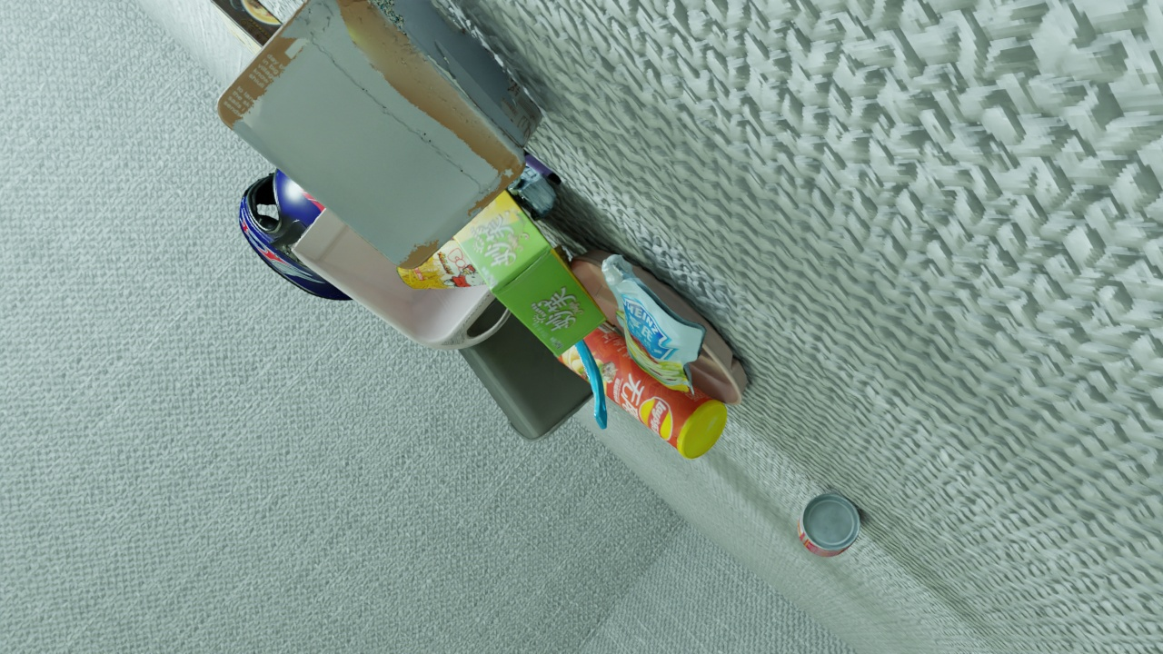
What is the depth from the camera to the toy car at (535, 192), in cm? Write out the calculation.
Edge pixels: (520, 175), (553, 209)
Real span parallel to the image plane ≈ 4.5 cm
Span in pixels = √((553 − 520)² + (209 − 175)²) = 47 px
Focal length ≈ 830 px
Distance from the camera = focal length × real span / span in pixels = 830 × 4.5 / 47 = 79.5 cm
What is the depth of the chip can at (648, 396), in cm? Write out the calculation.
Edge pixels: (584, 338), (716, 440)
Real span parallel to the image plane ≈ 18.9 cm
Span in pixels = √((716 − 584)² + (440 − 338)²) = 167 px
Distance from the camera = focal length × real span / span in pixels = 830 × 18.9 / 167 = 93.9 cm
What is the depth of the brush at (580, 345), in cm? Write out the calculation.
Edge pixels: (556, 248), (607, 427)
Real span parallel to the image plane ≈ 20.1 cm
Span in pixels = √((607 − 556)² + (427 − 248)²) = 186 px
Distance from the camera = focal length × real span / span in pixels = 830 × 20.1 / 186 = 89.7 cm
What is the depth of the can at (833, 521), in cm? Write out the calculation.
Edge pixels: (829, 493), (829, 557)
Real span parallel to the image plane ≈ 7.6 cm
Span in pixels = 557 − 493 = 64 px
Distance from the camera = focal length × real span / span in pixels = 830 × 7.6 / 64 = 98.6 cm
